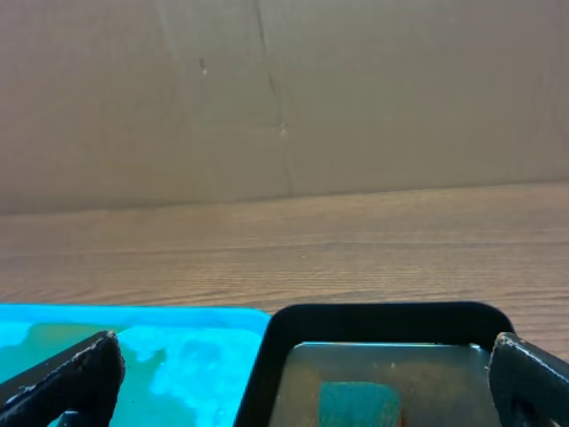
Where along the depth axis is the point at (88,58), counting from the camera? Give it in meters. Around 0.628 meters.
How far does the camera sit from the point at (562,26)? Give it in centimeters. 45.2 centimeters or so.
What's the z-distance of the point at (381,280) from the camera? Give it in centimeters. 41.3 centimeters.
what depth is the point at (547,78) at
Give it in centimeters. Somewhere near 48.3 centimeters.
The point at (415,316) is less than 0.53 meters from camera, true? Yep.
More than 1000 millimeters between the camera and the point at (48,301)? Nope.
